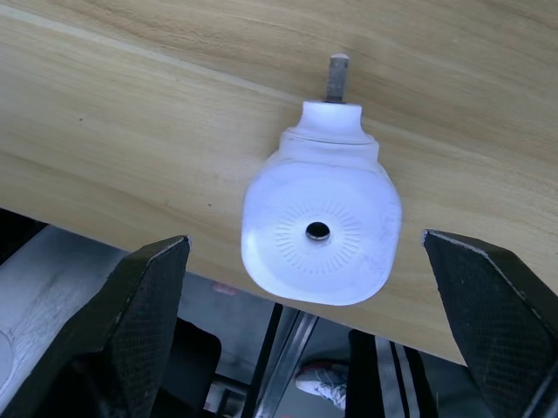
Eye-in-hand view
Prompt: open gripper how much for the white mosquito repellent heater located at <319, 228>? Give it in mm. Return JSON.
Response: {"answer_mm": 43}

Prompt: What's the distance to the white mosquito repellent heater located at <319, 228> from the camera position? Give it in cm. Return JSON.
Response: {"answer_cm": 11.6}

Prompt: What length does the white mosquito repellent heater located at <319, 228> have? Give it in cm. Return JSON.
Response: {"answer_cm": 9.3}

